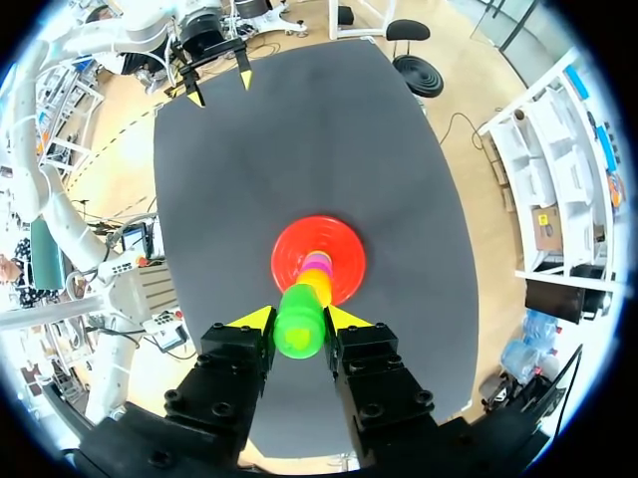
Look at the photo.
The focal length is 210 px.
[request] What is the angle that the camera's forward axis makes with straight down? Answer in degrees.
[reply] 3
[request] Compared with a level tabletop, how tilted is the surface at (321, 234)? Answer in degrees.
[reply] 3
